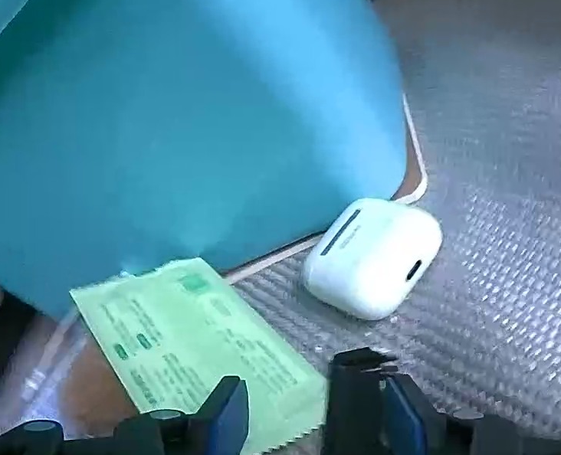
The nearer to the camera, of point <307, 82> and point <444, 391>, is point <444, 391>.
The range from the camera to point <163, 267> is 22.9 centimetres.
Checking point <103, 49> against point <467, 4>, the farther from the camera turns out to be point <467, 4>.
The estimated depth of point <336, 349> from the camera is 18.4 centimetres.
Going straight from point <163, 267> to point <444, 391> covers 12.6 centimetres.
